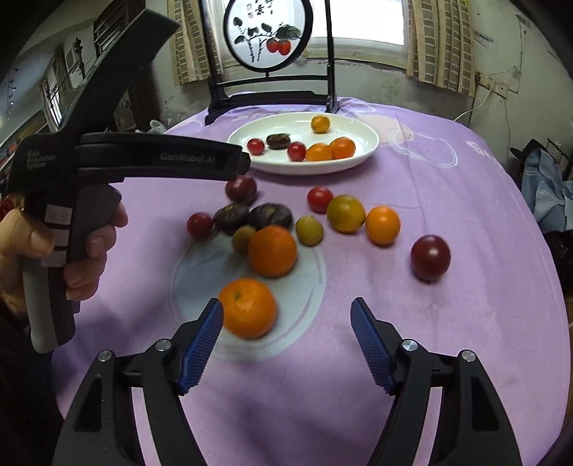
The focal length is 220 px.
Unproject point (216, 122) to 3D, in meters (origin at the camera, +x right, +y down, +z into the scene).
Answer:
(-0.205, -0.350, 0.540)

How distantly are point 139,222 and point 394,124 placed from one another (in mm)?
535

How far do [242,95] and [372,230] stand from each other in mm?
570

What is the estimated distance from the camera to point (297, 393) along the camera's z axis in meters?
0.13

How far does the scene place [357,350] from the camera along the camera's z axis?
0.490 ft

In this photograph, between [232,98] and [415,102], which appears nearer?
[232,98]

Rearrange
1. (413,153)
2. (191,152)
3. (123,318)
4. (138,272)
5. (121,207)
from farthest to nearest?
1. (413,153)
2. (138,272)
3. (123,318)
4. (121,207)
5. (191,152)

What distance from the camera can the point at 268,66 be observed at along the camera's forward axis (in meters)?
0.43

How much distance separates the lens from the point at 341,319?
6.61 inches

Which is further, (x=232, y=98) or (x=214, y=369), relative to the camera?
(x=232, y=98)

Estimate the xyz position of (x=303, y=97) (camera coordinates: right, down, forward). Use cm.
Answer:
(4.2, -38.2, 48.3)

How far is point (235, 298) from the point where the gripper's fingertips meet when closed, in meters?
0.04

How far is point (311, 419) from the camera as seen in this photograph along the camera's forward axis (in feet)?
0.39

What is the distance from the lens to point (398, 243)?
0.701ft

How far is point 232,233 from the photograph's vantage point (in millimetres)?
236

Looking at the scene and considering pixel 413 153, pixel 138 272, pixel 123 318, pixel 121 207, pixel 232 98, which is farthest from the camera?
pixel 232 98

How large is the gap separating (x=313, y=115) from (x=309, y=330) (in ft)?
1.42

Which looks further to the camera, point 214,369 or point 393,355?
point 214,369

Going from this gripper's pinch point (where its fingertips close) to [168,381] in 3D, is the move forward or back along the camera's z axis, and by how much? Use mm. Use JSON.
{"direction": "back", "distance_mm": 75}

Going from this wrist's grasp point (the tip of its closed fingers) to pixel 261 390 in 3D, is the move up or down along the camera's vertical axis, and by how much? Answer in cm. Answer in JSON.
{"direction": "down", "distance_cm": 7.0}

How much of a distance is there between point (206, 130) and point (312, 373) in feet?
1.83

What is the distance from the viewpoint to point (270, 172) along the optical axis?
11.38 inches

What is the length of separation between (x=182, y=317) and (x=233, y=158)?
0.15 metres

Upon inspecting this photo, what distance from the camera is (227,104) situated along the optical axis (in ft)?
1.82

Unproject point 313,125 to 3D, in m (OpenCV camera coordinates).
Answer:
(0.050, -0.230, 0.384)

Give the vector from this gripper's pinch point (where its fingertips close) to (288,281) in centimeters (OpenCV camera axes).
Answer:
(0.0, -0.3, 6.8)

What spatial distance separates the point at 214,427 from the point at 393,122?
0.59 m
